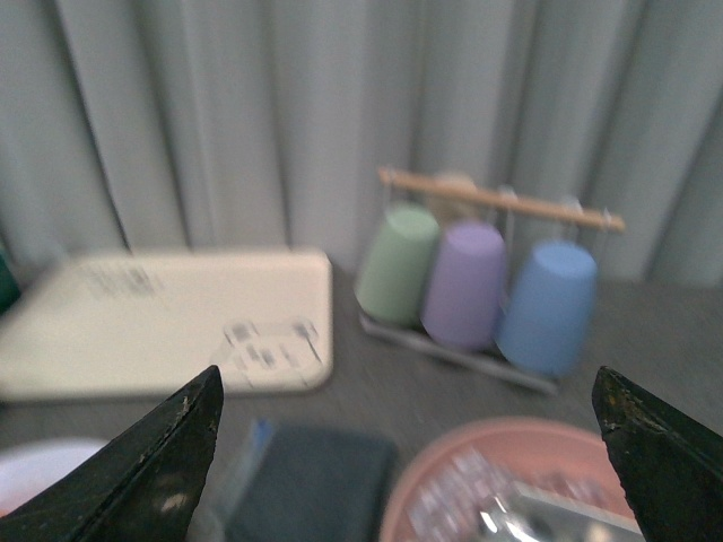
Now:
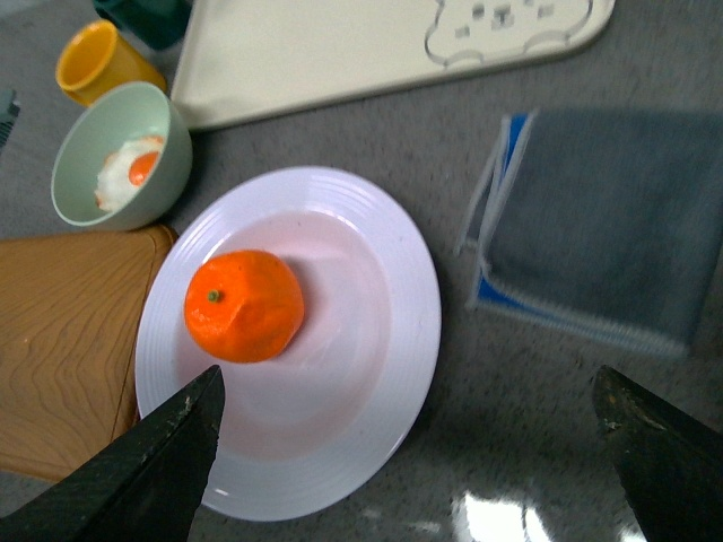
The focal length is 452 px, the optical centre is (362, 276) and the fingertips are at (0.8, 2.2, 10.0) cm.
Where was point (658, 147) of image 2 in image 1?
[344, 453]
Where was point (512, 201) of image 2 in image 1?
[252, 487]
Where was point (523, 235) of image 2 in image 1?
[256, 513]
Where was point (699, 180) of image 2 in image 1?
[364, 476]
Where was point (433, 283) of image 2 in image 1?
out of view
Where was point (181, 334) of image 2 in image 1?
out of view
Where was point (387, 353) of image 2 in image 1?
out of view
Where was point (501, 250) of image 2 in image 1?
[239, 526]
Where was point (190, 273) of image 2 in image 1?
out of view
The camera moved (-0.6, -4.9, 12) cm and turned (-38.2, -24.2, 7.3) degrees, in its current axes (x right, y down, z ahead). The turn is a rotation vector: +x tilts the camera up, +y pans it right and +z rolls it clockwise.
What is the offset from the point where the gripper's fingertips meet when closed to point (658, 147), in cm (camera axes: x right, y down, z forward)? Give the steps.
In image 1: (344, 453)
Lens distortion: small
With the camera's turn undone = (344, 453) rotated by (38.2, 24.2, -7.3) degrees = (553, 124)
Disparity in x = 553 − 658 = -105 px
Pixels from centre = 553 − 362 = 191 px
Depth = (focal length × move right − pixels from centre × move ahead) ÷ disparity = (452 × (-0.6) − 191 × 12) ÷ (-105) = (-271.2 − 2292) ÷ (-105) = -2563.2 ÷ (-105) = 24.4 cm
Right of the camera ≈ 16.2 cm
Down from the camera ≈ -7.1 cm
From the fingertips = (right, down, depth) − fingertips = (16.2, -7.1, 24.4) − (0.8, 2.2, 10.0) = (15.4, -9.3, 14.4) cm
Between the fingers? no
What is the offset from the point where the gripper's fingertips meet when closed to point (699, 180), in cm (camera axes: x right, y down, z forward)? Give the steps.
In image 1: (364, 476)
Lens distortion: small
With the camera's turn undone = (364, 476) rotated by (38.2, 24.2, -7.3) degrees = (576, 145)
Disparity in x = 576 − 699 = -123 px
Pixels from centre = 576 − 362 = 214 px
Depth = (focal length × move right − pixels from centre × move ahead) ÷ disparity = (452 × (-0.6) − 214 × 12) ÷ (-123) = (-271.2 − 2568) ÷ (-123) = -2839.2 ÷ (-123) = 23.1 cm
Right of the camera ≈ 17.5 cm
Down from the camera ≈ -5.0 cm
From the fingertips = (right, down, depth) − fingertips = (17.5, -5.0, 23.1) − (0.8, 2.2, 10.0) = (16.7, -7.2, 13.1) cm
Between the fingers? no
